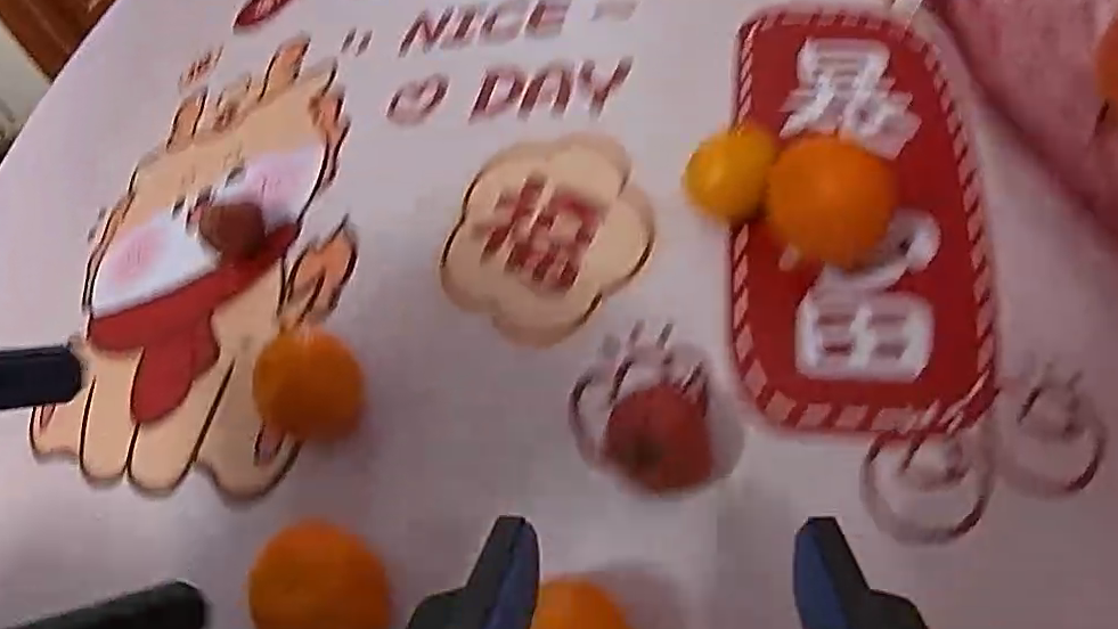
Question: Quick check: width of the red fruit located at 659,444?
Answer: Roughly 0.029 metres.

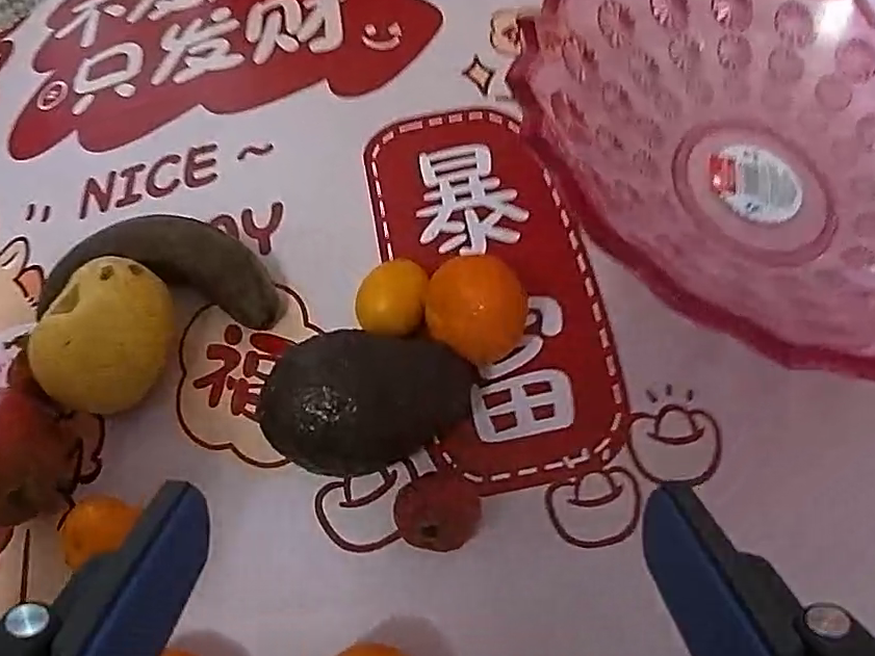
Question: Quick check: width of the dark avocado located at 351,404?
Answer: Roughly 0.053 metres.

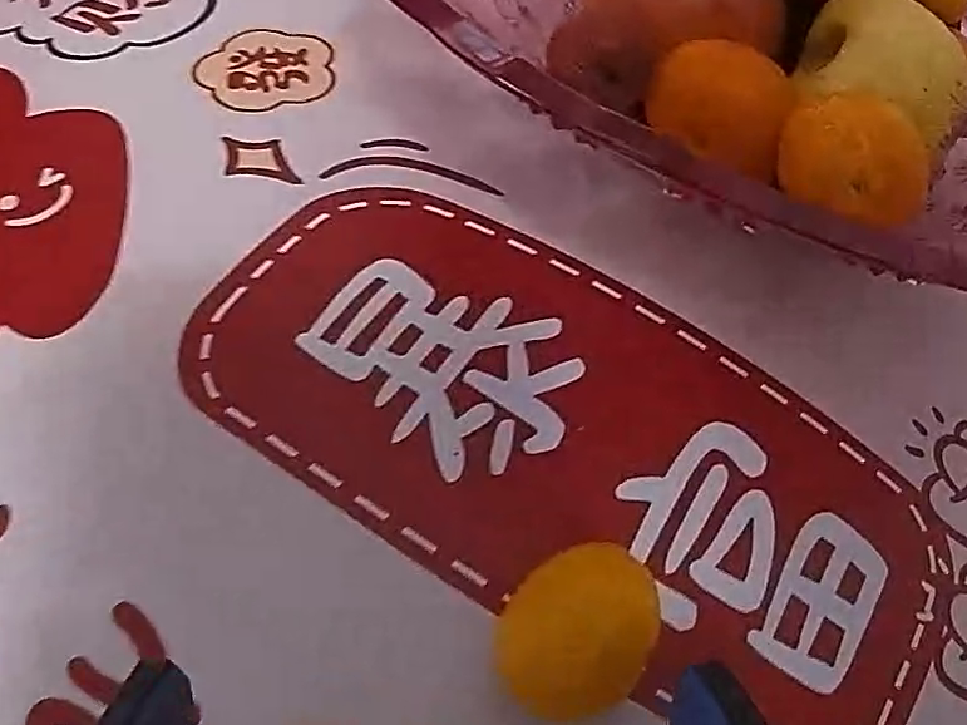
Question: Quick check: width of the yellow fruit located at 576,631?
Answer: Roughly 0.035 metres.

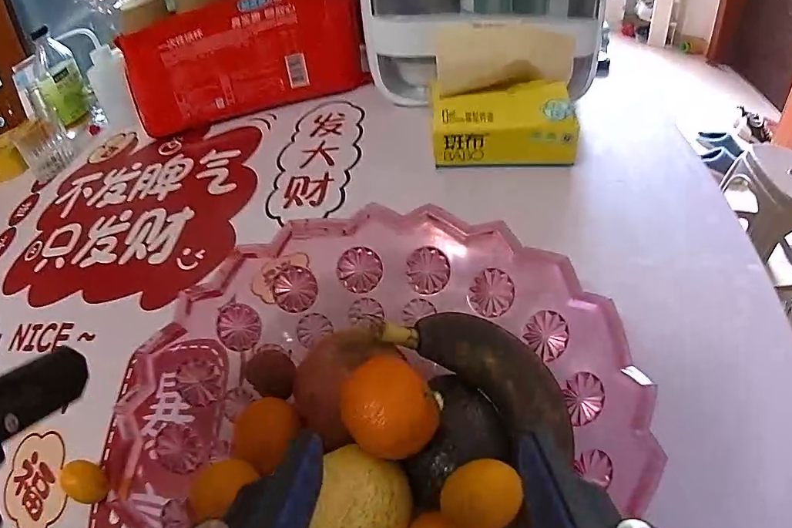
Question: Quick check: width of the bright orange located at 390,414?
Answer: Roughly 0.039 metres.

